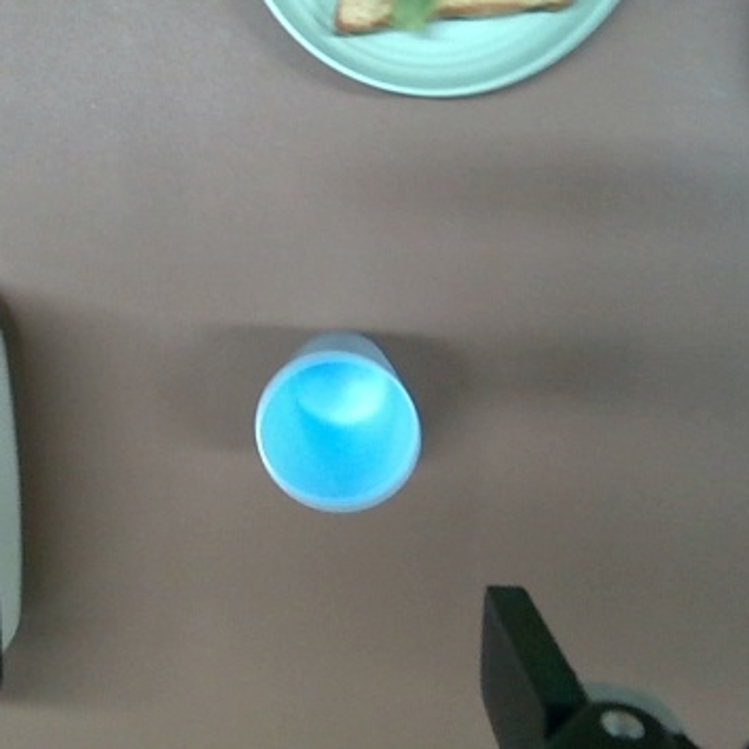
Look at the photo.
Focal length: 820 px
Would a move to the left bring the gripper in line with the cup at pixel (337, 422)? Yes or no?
no
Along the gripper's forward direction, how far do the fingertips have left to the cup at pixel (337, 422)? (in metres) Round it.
~0.30 m
